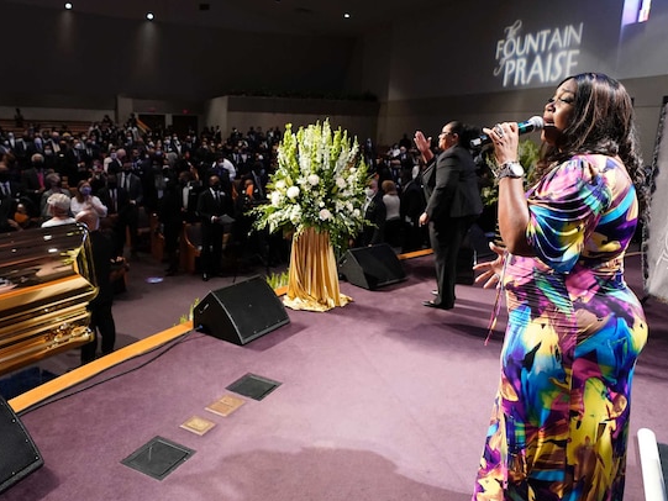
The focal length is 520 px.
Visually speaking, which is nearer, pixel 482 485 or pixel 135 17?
pixel 482 485

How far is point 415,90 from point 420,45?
170 cm

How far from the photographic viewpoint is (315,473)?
8.47 ft

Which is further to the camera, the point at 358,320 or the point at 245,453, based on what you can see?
the point at 358,320

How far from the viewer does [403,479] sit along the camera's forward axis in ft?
8.53

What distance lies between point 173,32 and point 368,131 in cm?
962

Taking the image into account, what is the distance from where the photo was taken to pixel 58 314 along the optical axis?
3.15 m

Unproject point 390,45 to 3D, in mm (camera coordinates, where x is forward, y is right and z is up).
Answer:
(23297, 2360, 8870)

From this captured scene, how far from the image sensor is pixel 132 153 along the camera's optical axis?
1361 centimetres

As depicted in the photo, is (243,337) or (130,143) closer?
(243,337)

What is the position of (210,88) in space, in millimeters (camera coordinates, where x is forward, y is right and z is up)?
(24168, -5817, 7560)

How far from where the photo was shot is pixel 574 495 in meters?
1.85

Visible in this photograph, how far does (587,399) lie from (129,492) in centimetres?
195

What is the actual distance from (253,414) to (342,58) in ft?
84.8

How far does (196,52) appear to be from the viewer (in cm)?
2313

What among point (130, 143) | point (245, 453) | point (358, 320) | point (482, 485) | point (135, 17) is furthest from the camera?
point (135, 17)

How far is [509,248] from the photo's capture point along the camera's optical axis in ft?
5.61

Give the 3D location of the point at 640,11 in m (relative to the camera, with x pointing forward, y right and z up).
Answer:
(13.23, 7.08, 5.56)

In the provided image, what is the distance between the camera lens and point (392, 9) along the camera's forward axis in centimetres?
2058

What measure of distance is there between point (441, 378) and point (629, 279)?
442 centimetres

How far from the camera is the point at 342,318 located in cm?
481

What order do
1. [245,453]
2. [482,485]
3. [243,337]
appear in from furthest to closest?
[243,337], [245,453], [482,485]

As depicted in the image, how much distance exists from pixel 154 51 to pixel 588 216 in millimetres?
23937
